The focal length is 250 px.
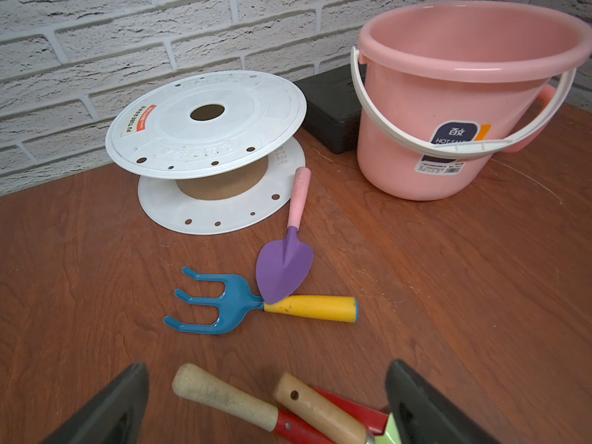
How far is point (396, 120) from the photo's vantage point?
309 millimetres

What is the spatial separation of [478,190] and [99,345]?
538mm

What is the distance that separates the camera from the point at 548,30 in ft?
1.097

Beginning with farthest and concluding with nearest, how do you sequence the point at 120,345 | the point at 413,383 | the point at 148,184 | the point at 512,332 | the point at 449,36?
the point at 148,184 > the point at 449,36 > the point at 512,332 > the point at 120,345 > the point at 413,383

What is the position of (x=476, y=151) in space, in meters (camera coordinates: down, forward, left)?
(-0.068, 0.285, -0.185)

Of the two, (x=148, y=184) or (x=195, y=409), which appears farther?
(x=148, y=184)

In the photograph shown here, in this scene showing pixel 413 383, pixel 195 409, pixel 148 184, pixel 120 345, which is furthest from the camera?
pixel 148 184

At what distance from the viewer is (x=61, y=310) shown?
0.910ft

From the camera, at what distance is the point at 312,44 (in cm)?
53.6

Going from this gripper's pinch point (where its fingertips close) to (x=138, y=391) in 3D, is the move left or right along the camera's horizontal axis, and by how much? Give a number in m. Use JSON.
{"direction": "left", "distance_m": 0.043}

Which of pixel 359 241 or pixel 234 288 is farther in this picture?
pixel 359 241

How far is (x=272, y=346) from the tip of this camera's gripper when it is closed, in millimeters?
182

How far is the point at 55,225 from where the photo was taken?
0.363 metres

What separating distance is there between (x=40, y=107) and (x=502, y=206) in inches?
29.42

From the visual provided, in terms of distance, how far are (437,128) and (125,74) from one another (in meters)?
0.498

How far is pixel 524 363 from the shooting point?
25.8cm

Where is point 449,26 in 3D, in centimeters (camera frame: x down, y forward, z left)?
(-24.0, 36.1, -19.8)

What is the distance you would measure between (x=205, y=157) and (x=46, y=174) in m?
0.421

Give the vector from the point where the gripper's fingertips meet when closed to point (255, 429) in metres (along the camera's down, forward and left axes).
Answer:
(0.121, 0.123, 0.026)

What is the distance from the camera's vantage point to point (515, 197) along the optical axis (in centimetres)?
39.4

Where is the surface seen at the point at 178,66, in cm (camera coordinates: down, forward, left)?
(-27.2, 44.9, 22.1)

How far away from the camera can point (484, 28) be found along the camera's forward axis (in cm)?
35.7

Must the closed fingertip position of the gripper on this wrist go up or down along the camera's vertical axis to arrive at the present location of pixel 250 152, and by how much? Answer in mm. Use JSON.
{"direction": "up", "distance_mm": 132}

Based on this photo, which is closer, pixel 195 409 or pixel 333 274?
pixel 195 409

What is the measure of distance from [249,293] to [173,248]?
13.6cm

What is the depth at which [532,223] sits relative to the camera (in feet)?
1.198

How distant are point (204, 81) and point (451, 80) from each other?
1.252 feet
